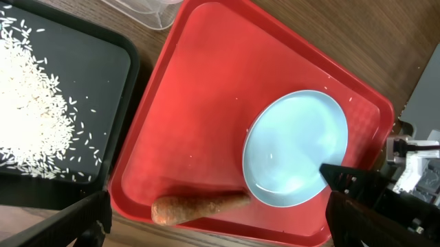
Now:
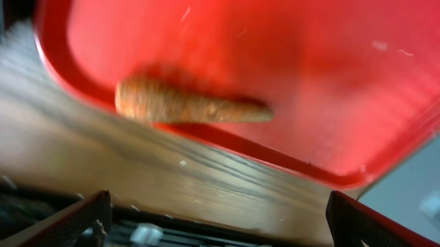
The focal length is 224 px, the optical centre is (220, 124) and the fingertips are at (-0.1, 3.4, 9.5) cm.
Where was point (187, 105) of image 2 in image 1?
[196, 207]
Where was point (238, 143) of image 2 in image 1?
[230, 226]
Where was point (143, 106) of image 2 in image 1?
[171, 216]
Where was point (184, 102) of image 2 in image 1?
[194, 206]
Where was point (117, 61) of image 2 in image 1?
[150, 189]
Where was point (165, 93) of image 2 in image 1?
[182, 204]
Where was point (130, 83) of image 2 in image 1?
[161, 203]
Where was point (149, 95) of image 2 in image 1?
[174, 207]
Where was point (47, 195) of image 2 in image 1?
out of view
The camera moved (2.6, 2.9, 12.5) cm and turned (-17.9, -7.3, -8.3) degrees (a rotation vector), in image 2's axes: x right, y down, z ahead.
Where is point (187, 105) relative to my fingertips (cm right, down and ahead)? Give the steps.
Same point in image 1: (196, 207)
Lens distortion: small
Without the rotation = (196, 207) rotated by (17.9, 7.3, 8.3) degrees = (219, 131)
Parallax in x = 219 - 187 = 32 px
Pixels from centre = 219 - 220 = -1 px
Depth = (focal length * move right - pixels from centre * move ahead) / parallax = (224 * 2.6 - (-1) * 12.5) / 32 = (582.4 - (-12.5)) / 32 = 594.9 / 32 = 18.6 cm
Right of the camera = (x - centre x) * depth / focal length = (187 - 220) * 18.6 / 224 = -2.7 cm
Down from the camera = (y - centre y) * depth / focal length = (105 - 124) * 18.6 / 224 = -1.6 cm
From the fingertips = (right, down, depth) - fingertips = (-2.7, -1.6, 18.6) - (-0.1, 3.4, 9.5) = (-2.6, -5.0, 9.1) cm
Between the fingers? no
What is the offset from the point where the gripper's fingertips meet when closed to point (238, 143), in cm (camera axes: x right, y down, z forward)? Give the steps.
Same point in image 1: (230, 226)
Lens distortion: small
Without the rotation = (230, 226) rotated by (17.9, 7.3, 8.3) degrees = (248, 153)
Parallax in x = 248 - 238 = 10 px
Pixels from centre = 248 - 220 = 28 px
Depth = (focal length * move right - pixels from centre * move ahead) / parallax = (224 * 2.6 - 28 * 12.5) / 10 = (582.4 - 350) / 10 = 232.4 / 10 = 23.2 cm
Right of the camera = (x - centre x) * depth / focal length = (238 - 220) * 23.2 / 224 = 1.9 cm
Down from the camera = (y - centre y) * depth / focal length = (143 - 124) * 23.2 / 224 = 2.0 cm
From the fingertips = (right, down, depth) - fingertips = (1.9, 2.0, 23.2) - (-0.1, 3.4, 9.5) = (2.0, -1.4, 13.7) cm
Between the fingers? no
